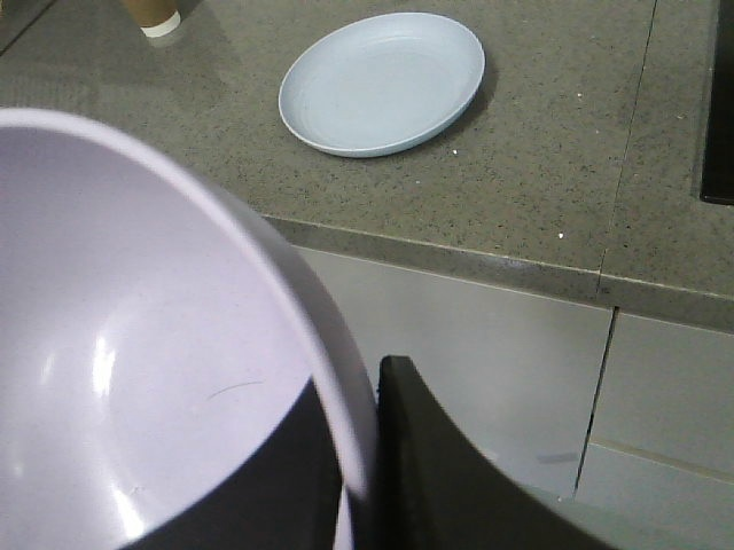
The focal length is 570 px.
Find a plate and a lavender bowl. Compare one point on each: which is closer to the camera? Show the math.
Plate: pixel (381, 84), depth: about 64.1 cm
Lavender bowl: pixel (139, 345), depth: about 14.7 cm
Comparison: 14.7 < 64.1
Closer: lavender bowl
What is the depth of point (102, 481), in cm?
14.7
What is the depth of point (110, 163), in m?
0.12
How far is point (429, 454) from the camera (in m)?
0.08
